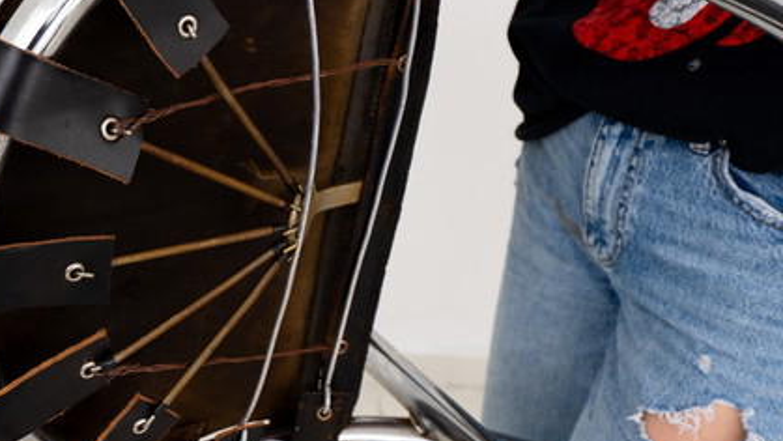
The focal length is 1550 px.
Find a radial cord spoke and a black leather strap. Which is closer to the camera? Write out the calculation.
Radial cord spoke: at (200, 303), depth ≈ 94.7 cm
Black leather strap: at (12, 275), depth ≈ 82.8 cm
Depths: 82.8 < 94.7
Answer: black leather strap
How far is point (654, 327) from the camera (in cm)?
113.4
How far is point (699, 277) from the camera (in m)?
1.080
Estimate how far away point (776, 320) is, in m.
1.072
